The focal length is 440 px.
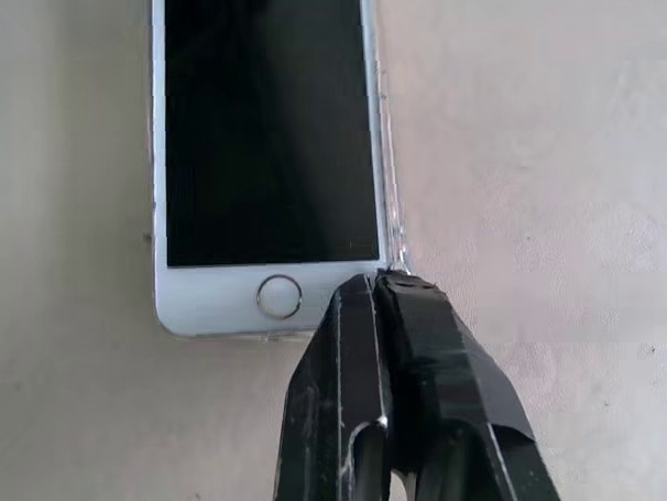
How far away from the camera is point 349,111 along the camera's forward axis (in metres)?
0.104

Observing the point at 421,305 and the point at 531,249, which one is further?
the point at 531,249

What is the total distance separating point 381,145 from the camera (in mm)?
105

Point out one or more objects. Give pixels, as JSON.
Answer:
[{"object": "white smartphone", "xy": [265, 154]}]

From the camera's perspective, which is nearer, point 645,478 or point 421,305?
point 421,305

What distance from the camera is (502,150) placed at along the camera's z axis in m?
0.115

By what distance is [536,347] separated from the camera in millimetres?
111

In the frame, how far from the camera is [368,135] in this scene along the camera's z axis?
0.104 meters

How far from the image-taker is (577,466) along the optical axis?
0.109 metres

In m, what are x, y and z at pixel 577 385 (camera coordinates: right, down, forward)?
(0.062, 0.035, 0.110)

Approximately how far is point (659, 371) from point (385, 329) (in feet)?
0.281

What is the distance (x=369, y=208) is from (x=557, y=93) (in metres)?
0.064

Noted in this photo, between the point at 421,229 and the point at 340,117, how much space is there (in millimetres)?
35

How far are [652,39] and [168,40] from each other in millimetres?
127

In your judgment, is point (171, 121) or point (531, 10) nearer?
point (171, 121)

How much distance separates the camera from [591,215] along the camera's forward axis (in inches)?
4.52

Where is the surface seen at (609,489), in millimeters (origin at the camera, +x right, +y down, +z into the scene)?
(69, 60, 108)

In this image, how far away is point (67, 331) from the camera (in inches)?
4.13
